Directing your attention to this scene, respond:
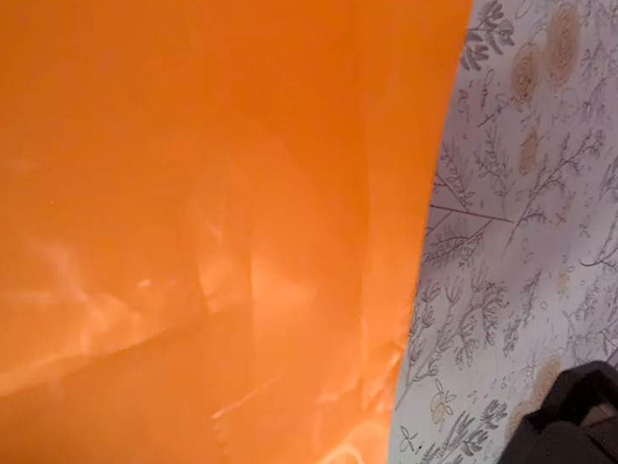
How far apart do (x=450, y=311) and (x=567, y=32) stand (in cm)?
14.7

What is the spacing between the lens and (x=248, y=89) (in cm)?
6.6

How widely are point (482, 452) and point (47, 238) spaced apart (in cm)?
32.9

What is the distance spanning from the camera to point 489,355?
1.049 feet

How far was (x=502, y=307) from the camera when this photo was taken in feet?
1.053

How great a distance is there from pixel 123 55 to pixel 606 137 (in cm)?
37.9

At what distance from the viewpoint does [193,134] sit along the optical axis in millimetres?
62

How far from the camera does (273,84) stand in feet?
0.224

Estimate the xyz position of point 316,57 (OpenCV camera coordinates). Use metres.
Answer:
(0.000, -0.020, 0.072)

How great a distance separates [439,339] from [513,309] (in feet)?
0.235

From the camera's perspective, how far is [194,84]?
6.1cm

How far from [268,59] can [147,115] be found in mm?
16

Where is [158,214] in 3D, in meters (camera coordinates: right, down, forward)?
(-0.017, -0.002, 0.061)

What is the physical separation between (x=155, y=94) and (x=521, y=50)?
259mm

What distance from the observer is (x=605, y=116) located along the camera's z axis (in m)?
0.372

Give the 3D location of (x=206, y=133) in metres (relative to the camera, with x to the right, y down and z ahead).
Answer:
(-0.012, -0.010, 0.063)

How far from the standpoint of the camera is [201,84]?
0.062 meters

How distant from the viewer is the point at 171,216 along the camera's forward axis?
63mm
